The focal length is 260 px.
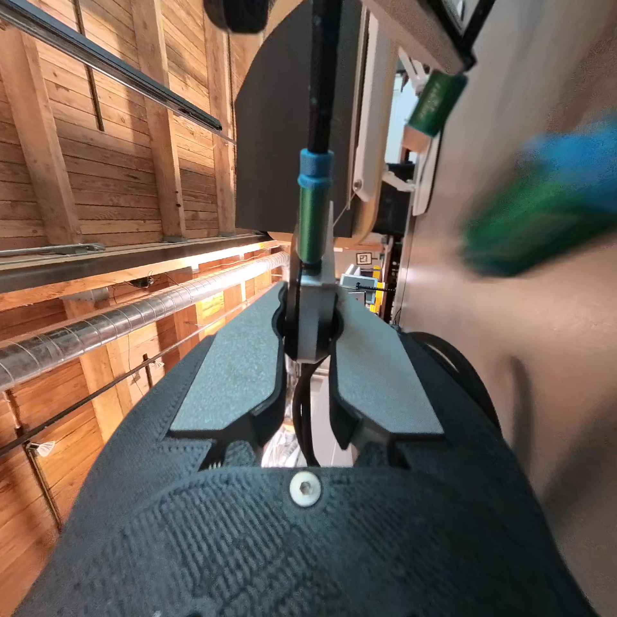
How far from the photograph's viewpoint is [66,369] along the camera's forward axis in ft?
7.800

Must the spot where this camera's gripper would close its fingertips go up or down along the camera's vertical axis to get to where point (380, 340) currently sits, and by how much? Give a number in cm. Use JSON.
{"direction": "down", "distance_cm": 2.6}

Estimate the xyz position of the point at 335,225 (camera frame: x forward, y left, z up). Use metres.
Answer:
(0.354, -0.036, 0.113)

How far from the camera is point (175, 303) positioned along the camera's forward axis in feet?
8.332

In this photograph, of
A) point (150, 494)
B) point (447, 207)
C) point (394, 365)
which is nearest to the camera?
point (150, 494)

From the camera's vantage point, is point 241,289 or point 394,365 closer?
point 394,365

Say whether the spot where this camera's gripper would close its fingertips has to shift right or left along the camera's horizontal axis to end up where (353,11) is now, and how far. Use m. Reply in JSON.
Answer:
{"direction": "right", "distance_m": 0.050}

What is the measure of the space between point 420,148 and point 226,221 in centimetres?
463.5

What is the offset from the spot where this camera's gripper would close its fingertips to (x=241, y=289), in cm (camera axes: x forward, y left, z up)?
(446.9, 119.6, 32.7)

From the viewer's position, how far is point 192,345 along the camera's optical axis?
3.685 meters

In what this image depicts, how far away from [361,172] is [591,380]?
0.963ft

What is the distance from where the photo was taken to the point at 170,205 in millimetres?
3136

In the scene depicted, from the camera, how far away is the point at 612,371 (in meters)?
0.067

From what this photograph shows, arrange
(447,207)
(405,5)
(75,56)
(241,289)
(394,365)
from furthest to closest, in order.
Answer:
(241,289) > (75,56) > (447,207) > (405,5) > (394,365)

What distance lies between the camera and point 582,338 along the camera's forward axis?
0.252 feet

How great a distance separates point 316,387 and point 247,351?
0.647 meters

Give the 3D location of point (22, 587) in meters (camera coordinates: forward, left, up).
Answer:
(2.234, 2.467, -2.406)

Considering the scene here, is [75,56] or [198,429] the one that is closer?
[198,429]

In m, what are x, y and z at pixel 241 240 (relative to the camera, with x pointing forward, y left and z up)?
(4.080, 1.061, 1.071)

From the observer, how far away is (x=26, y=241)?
201.1 cm

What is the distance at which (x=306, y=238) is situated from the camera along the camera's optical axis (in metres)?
0.086

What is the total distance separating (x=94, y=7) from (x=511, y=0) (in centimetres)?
382.5

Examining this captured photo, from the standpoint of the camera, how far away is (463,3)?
0.927 feet

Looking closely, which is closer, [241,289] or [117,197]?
[117,197]

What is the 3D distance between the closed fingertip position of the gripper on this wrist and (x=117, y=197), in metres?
3.380

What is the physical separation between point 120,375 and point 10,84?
2.317 metres

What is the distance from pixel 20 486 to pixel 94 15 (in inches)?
161.54
